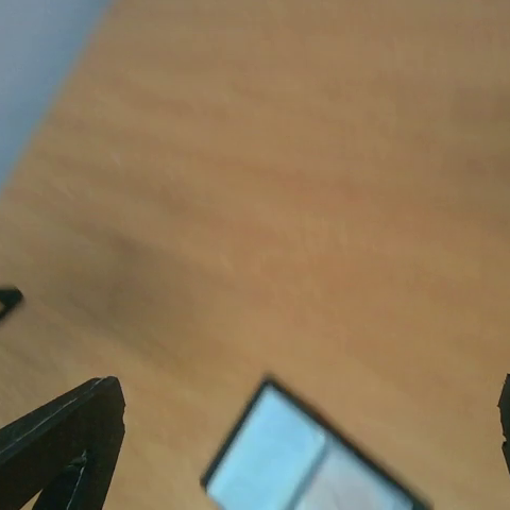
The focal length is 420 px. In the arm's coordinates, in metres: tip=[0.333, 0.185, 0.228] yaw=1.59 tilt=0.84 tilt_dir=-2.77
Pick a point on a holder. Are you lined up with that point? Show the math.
Holder: at (289, 463)
Spot straight below the gripper: (429, 395)
Error right in the image ≈ -0.105 m
Error up in the image ≈ -0.049 m
Image right, in the arm's axes = (cos(yaw), sin(yaw)) = (cos(1.59), sin(1.59)) = (-0.019, 1.000)
Image up, in the arm's axes = (-sin(yaw), cos(yaw)) = (-1.000, -0.019)
Move = error right × image right + error up × image up = -0.105 × (-0.019, 1.000) + (-0.049) × (-1.000, -0.019) = (0.051, -0.104) m
Target = tip + move = (0.333, 0.185) + (0.051, -0.104) = (0.384, 0.081) m
Distance to move = √(0.051² + (-0.104)²) = 0.116 m
Lined up (within 0.02 m)? 0.116 ≥ 0.02, so no
